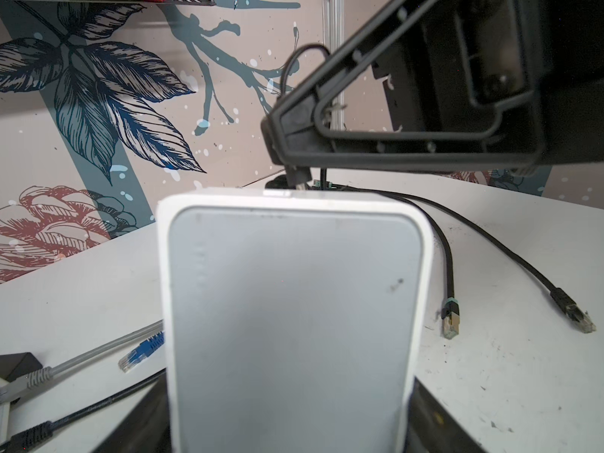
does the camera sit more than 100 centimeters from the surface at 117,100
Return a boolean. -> false
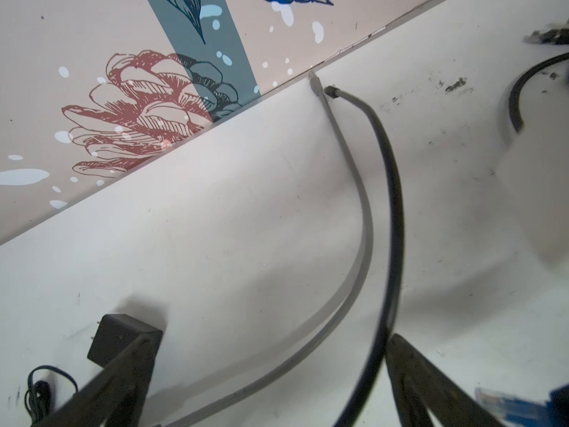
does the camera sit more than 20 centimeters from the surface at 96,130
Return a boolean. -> true
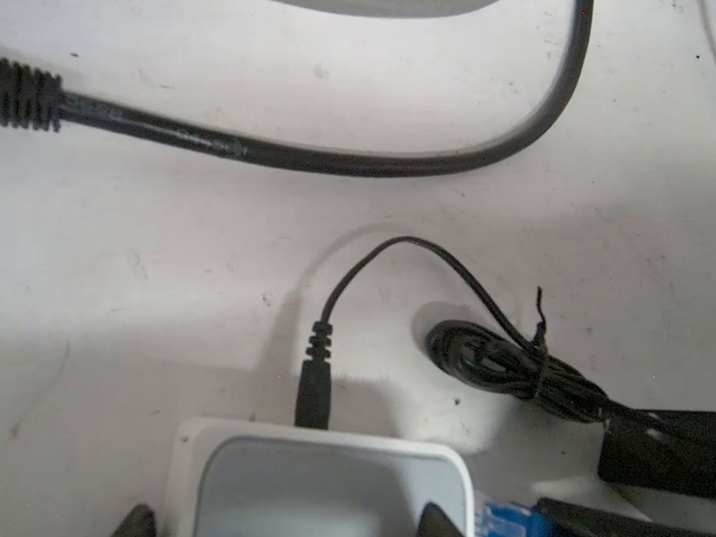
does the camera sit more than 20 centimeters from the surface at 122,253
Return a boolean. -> false
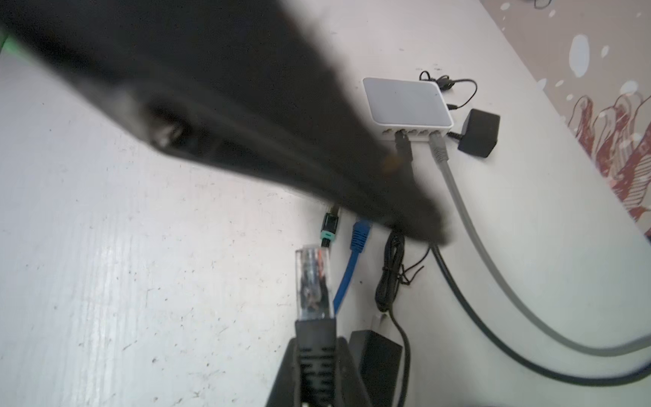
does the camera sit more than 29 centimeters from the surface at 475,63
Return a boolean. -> true
